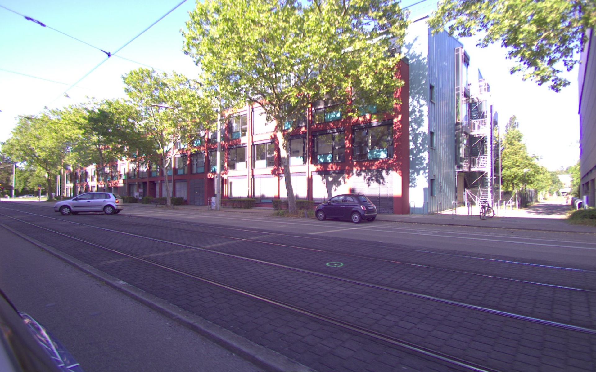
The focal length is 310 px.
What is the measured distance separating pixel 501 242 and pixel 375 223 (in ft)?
24.0

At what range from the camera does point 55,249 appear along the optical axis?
25.5ft

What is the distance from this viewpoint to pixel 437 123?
22146mm

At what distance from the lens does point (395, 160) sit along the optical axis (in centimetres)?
2052

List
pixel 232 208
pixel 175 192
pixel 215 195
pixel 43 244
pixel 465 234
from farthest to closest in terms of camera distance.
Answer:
pixel 175 192
pixel 215 195
pixel 232 208
pixel 465 234
pixel 43 244

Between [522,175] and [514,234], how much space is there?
35142mm

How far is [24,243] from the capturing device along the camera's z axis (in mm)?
9319

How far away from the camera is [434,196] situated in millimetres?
21589

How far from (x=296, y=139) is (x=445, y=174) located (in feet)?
39.8

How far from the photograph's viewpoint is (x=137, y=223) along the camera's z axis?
1417 centimetres

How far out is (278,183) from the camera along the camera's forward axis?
2775cm

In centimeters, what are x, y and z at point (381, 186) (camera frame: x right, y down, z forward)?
(602, 10, 2120)

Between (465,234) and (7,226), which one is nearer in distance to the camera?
(465,234)

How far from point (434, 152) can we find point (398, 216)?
5.77m

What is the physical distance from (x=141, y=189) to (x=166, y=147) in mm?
13063

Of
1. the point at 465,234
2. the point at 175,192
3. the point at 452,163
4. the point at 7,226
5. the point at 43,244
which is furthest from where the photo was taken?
the point at 175,192

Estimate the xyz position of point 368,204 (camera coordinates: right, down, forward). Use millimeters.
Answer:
(3961, 1002, 16244)

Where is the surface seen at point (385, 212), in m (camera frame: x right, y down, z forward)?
(6.24, 1.80, 20.94)

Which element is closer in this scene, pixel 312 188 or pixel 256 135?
pixel 312 188

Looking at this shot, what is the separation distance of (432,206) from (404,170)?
3.13m

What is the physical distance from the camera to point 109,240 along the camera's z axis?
908 cm

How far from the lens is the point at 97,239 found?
9413 mm

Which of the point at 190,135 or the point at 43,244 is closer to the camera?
the point at 43,244
